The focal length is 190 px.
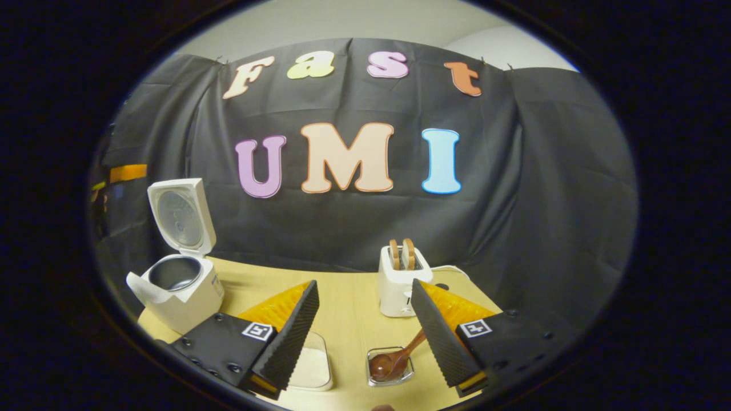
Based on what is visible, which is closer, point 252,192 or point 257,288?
point 257,288

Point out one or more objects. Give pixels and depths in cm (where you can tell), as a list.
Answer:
- toaster (400, 279): 40.3 cm
- flat pale dish (311, 366)
- rice cooker (177, 285)
- chopstick holder (388, 382)

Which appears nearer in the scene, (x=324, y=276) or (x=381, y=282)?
(x=381, y=282)

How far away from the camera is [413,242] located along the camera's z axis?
749mm

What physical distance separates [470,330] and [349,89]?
0.924 meters

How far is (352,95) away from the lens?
0.676m

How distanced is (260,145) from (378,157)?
1.670 feet

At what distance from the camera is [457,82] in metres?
0.662

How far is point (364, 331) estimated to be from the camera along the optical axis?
0.377 metres

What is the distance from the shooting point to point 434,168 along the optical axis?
2.363 feet

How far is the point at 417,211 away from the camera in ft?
2.436

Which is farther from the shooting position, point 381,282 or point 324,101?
point 324,101

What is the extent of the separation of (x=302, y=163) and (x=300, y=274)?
1.648 feet

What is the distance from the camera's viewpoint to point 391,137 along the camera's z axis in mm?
717

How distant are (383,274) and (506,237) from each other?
640 millimetres

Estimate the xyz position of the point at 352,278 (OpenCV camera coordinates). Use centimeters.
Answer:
(-5.2, 29.3, 63.8)

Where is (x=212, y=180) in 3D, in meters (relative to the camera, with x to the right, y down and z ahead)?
(-0.705, -0.151, 0.611)

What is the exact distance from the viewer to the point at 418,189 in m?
0.736
